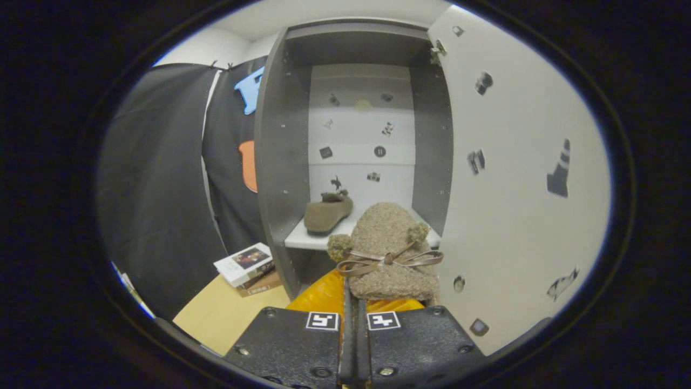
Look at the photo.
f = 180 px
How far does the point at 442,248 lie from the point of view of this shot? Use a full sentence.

Relative to the camera, the point at 442,248 sits at a depth of 12.3 in.

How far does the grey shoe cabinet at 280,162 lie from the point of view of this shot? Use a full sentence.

The grey shoe cabinet at 280,162 is at a depth of 14.0 in.

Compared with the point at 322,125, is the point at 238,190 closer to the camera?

nope

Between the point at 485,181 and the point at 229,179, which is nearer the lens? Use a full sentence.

In the depth comparison of the point at 229,179 and the point at 485,181, the closer one is the point at 485,181.

